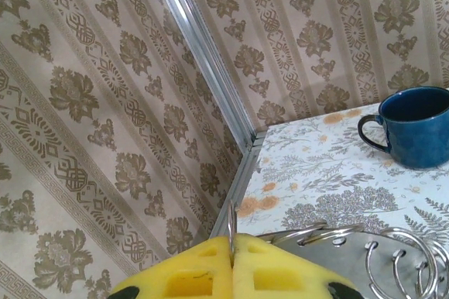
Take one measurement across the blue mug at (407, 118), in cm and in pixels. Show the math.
Actual size: about 11.3 cm
Edges: (407, 89), (407, 166)
Apparent size = 166 - 89 = 77 px
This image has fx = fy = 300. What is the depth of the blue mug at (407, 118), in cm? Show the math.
Distance from the camera = focal length * actual size / apparent size = 300 * 11.3 / 77 = 44.0 cm
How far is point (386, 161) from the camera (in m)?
0.460
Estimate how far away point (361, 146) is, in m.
0.512
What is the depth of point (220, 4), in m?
0.597
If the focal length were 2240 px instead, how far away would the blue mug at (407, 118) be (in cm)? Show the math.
Distance from the camera = focal length * actual size / apparent size = 2240 * 11.3 / 77 = 328.7 cm
